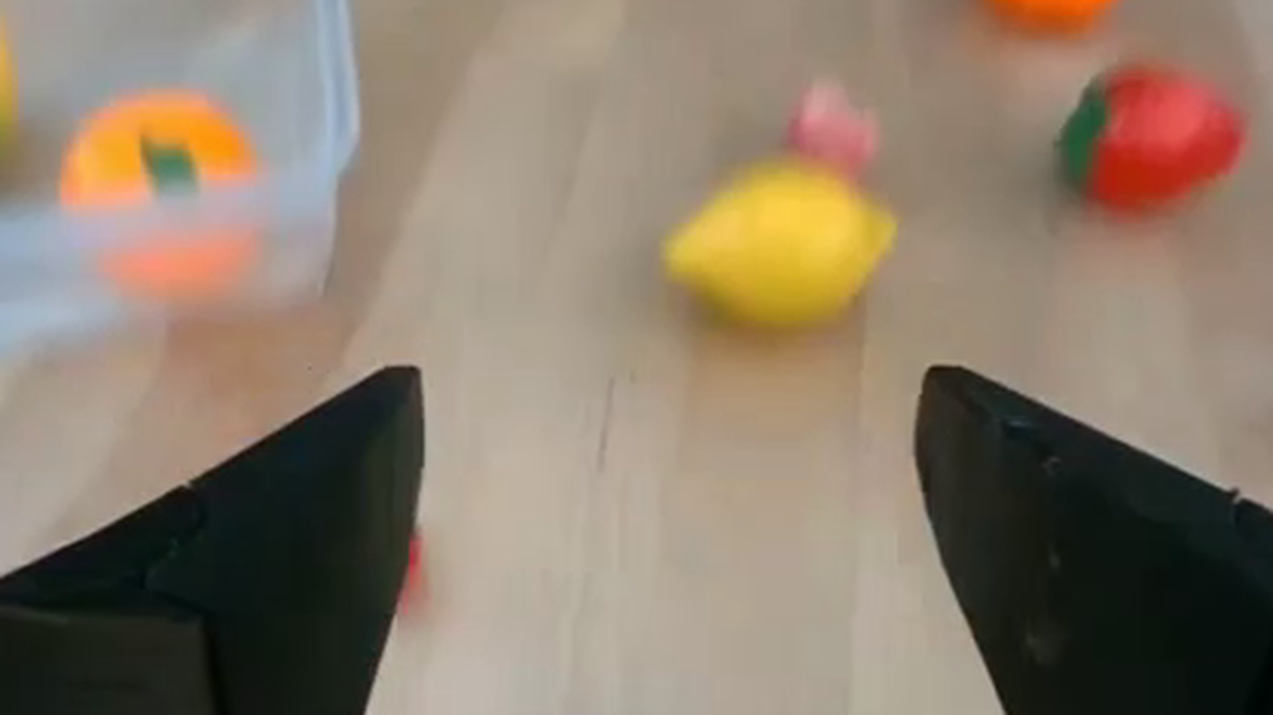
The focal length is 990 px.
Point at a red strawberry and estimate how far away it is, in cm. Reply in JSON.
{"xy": [1149, 142], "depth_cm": 29.2}
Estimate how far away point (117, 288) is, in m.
0.268
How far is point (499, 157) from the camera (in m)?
0.324
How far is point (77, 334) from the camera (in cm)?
27.2
